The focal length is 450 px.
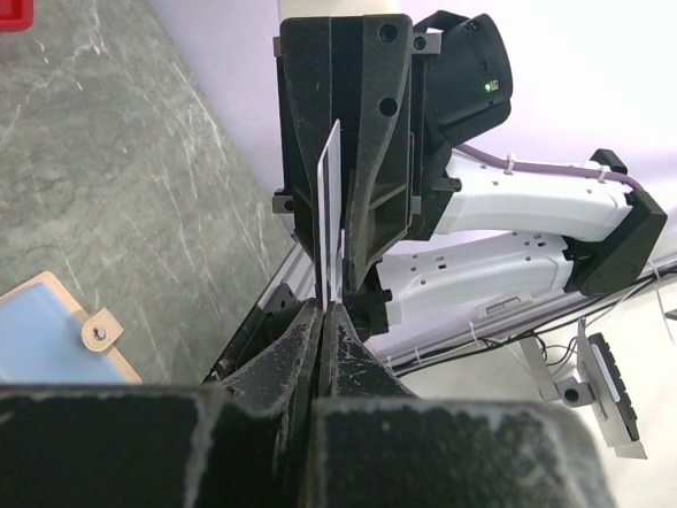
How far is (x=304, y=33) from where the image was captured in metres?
0.192

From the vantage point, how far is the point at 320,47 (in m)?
0.191

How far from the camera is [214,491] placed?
3.0 cm

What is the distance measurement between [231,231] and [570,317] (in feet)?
1.891

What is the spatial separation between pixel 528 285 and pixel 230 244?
33.9 cm

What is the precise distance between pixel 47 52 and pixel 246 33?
0.345 metres

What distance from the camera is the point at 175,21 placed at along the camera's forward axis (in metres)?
0.692

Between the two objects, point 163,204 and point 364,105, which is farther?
point 163,204

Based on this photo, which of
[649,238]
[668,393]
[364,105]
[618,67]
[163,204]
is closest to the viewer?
[364,105]

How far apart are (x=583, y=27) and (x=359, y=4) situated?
57.0cm

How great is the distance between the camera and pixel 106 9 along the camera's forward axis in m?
0.519

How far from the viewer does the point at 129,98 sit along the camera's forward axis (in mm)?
484

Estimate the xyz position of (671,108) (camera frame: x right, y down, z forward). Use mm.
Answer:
(483, -211, 641)

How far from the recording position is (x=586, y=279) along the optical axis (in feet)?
1.429

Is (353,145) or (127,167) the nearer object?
(353,145)

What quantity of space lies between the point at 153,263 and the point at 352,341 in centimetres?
34.4

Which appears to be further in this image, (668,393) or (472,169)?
(668,393)

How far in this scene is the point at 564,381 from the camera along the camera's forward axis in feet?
2.601

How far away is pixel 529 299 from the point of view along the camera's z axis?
2.499 feet

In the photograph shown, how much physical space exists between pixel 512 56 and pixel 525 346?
48.7 centimetres

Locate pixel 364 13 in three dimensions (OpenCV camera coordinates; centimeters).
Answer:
(1.1, -10.4, 19.4)

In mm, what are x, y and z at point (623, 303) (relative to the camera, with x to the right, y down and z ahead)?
(467, 82, 723)

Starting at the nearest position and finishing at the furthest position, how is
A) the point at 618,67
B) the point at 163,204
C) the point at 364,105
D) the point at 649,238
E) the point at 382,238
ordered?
1. the point at 364,105
2. the point at 382,238
3. the point at 649,238
4. the point at 163,204
5. the point at 618,67
